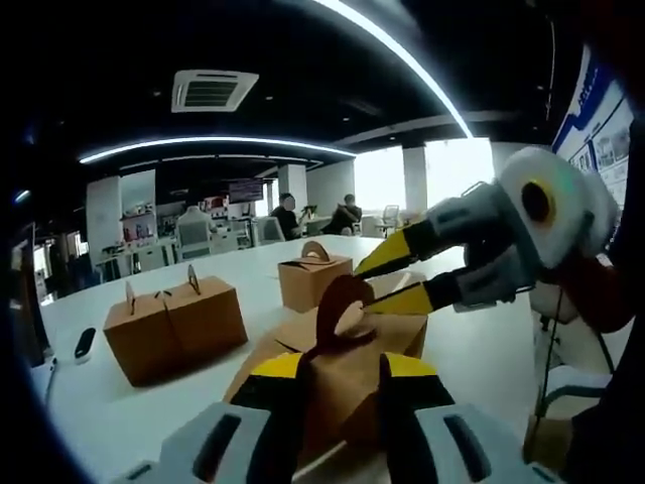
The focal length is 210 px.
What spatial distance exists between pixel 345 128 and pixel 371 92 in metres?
1.423

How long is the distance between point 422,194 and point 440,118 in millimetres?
1708

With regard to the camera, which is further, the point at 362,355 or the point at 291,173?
the point at 291,173

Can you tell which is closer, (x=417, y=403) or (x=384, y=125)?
(x=417, y=403)

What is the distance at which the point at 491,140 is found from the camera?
2.811 metres

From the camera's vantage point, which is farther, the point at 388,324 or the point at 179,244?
the point at 179,244

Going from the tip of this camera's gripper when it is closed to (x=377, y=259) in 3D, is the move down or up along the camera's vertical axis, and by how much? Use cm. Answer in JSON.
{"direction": "up", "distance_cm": 5.0}

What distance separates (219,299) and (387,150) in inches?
203.44

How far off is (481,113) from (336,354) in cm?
403.5

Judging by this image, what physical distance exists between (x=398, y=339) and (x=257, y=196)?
3.466 m

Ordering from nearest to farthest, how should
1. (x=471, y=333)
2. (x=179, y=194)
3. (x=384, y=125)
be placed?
(x=471, y=333), (x=384, y=125), (x=179, y=194)

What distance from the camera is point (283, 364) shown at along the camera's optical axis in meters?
0.097

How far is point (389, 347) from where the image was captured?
0.131 metres

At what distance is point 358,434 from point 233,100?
291.1cm

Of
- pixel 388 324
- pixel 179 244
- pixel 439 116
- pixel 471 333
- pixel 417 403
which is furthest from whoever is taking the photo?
pixel 439 116

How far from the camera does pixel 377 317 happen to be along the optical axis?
166mm

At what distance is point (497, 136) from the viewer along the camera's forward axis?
2654mm

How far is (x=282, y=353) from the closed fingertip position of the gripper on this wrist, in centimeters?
3.4

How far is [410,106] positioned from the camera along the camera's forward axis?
2734 millimetres

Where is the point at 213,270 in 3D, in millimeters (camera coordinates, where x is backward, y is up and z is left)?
(-664, -41, 443)

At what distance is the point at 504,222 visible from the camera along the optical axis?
0.121 meters

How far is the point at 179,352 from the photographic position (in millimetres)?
191

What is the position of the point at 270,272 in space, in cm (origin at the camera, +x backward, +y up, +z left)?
(-61.2, -4.0, 20.0)

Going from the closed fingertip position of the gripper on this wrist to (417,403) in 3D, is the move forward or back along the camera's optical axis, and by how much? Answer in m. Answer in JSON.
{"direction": "back", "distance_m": 0.062}

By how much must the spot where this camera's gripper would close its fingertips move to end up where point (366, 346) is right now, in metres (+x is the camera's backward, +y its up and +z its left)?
(-0.009, -0.008, -0.022)

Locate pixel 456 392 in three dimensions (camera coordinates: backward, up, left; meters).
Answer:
(-0.157, -0.132, -0.117)

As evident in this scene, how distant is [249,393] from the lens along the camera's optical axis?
6.8cm
